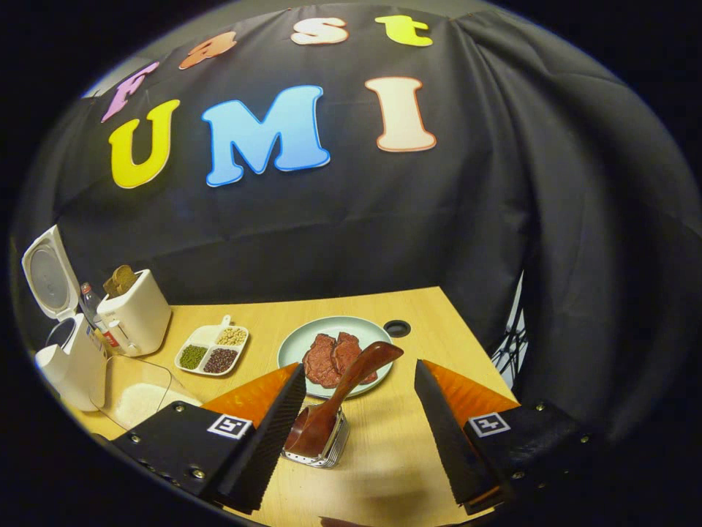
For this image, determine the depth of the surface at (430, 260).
0.650 metres

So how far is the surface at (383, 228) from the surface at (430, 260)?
0.174 metres

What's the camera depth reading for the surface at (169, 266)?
0.591 metres

